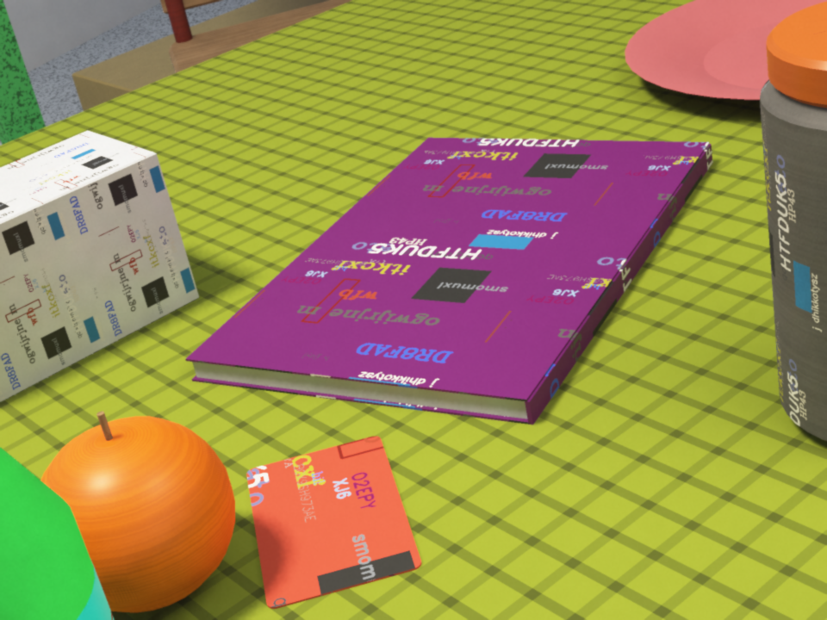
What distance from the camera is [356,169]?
77.9 centimetres

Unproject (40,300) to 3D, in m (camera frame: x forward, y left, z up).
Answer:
(0.611, 0.170, 0.005)

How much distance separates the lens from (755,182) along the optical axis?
66.7 centimetres

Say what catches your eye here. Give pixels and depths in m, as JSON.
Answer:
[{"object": "card", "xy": [329, 522], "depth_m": 0.485}]

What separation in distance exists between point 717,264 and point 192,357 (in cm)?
23.7

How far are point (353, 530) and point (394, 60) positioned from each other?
53.0 centimetres

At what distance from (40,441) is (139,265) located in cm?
10.6

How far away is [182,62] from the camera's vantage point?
207.1 cm

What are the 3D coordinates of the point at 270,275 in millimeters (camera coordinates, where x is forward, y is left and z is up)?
(676, 72, 17)

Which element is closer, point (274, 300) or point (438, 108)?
point (274, 300)

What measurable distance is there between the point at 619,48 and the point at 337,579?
522 mm

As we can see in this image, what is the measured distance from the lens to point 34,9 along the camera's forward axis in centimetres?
392.2

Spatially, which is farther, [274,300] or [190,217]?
[190,217]

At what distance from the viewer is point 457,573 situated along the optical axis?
44.9 cm

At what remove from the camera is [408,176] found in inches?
28.52

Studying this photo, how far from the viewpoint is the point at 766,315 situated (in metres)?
0.555

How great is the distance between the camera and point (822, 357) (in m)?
0.449

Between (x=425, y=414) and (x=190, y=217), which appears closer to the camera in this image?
(x=425, y=414)
